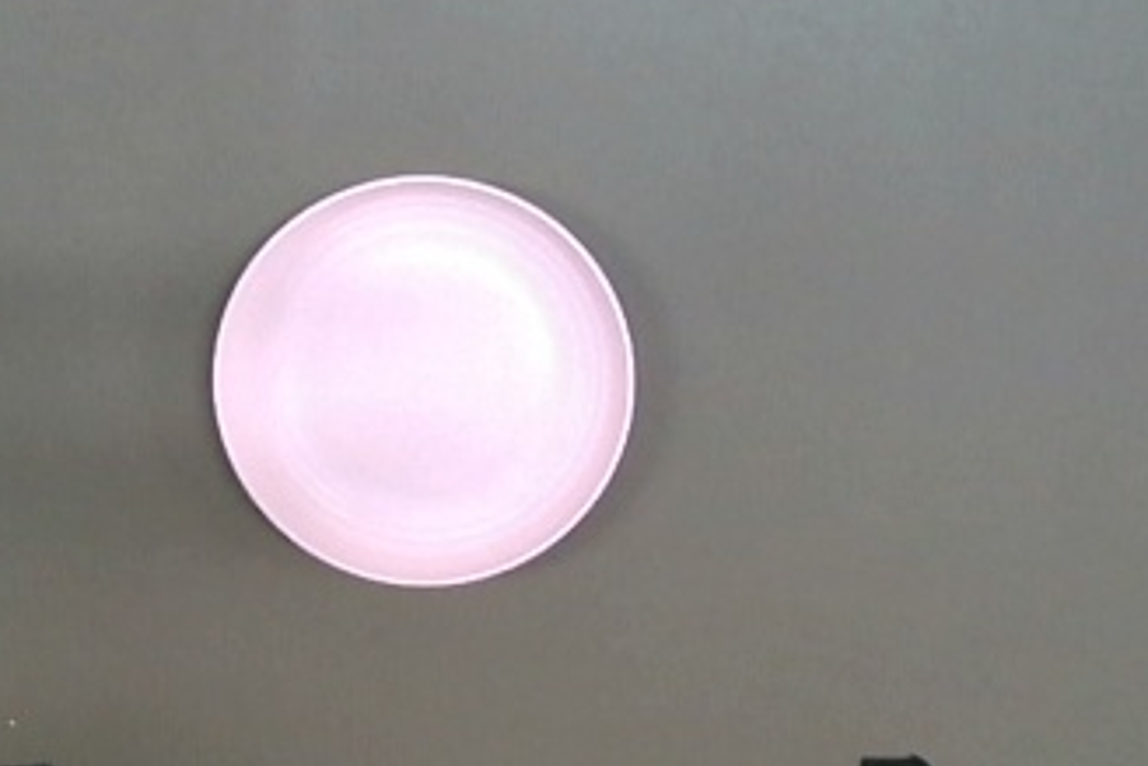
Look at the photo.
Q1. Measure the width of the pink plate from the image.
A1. roughly 0.196 m

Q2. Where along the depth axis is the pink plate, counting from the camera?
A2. roughly 0.646 m

